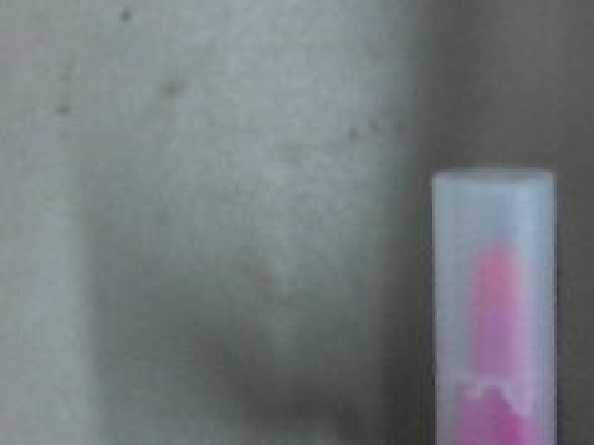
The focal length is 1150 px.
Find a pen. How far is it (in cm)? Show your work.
Location: (493, 217)
Endpoints: (439, 436), (554, 436)
Size in the image = 554 − 439 = 115 px
Real size ≈ 1.4 cm
Distance from the camera = focal length × real size / size in the image = 1150 × 1.4 / 115 = 14.0 cm
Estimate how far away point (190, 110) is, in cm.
15.6
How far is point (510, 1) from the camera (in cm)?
15.4
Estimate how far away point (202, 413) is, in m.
0.161
